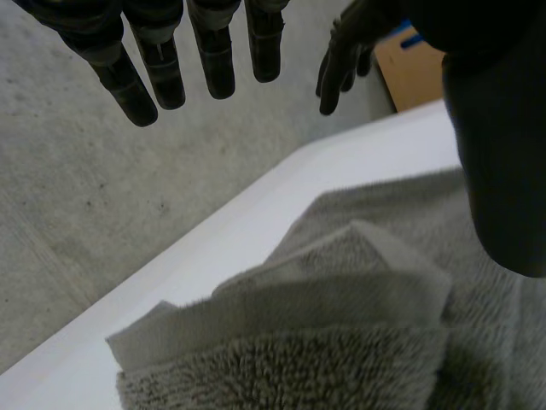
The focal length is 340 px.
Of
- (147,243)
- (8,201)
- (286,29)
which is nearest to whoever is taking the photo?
(8,201)

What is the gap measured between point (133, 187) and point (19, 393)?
0.360 metres

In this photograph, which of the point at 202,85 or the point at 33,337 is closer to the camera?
the point at 33,337

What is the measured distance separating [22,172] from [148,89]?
0.936ft

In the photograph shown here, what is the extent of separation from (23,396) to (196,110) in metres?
0.583

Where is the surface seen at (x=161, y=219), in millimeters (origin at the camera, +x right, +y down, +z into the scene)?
(-227, 23, 678)

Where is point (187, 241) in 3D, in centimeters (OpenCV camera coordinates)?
(-16.9, 6.5, 65.3)

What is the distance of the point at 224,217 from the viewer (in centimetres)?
67.7

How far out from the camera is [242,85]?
84.5 cm

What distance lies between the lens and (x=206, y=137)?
2.501 feet

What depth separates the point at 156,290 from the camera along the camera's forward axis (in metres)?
0.494

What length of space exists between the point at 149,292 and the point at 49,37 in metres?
0.479

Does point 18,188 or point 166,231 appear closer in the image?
point 18,188

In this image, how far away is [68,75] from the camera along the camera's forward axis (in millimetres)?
593

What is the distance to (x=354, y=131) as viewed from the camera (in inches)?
31.15

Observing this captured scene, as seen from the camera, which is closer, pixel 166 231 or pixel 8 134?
pixel 8 134

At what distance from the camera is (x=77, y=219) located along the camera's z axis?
0.580 meters

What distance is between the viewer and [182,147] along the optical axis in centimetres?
72.2

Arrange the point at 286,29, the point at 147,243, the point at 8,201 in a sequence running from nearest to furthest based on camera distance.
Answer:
the point at 8,201, the point at 147,243, the point at 286,29

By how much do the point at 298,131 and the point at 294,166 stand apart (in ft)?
0.738

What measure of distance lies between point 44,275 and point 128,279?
130mm

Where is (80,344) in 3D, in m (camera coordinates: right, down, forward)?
(-0.261, 0.185, 0.449)

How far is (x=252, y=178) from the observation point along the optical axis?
0.835 m
